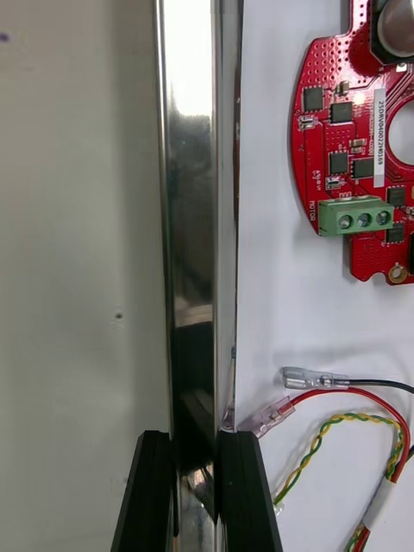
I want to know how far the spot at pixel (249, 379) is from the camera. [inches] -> 4.7 inches.
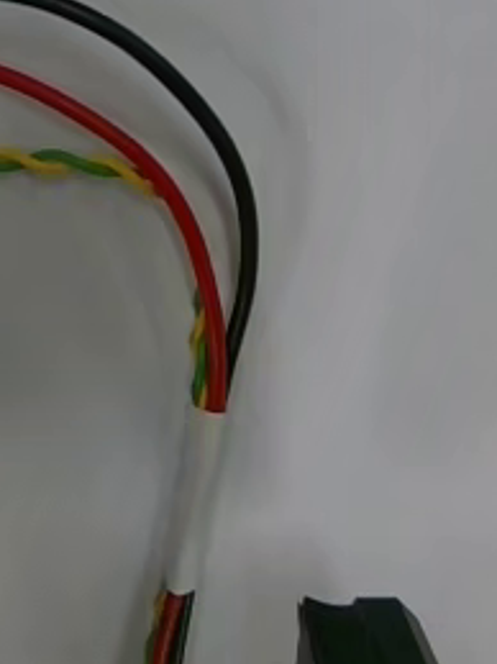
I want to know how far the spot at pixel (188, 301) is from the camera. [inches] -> 4.6 inches.
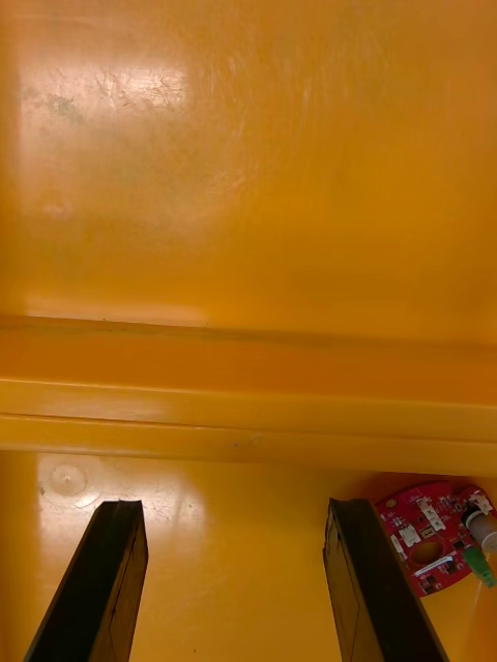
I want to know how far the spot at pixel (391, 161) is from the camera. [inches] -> 7.4 inches.
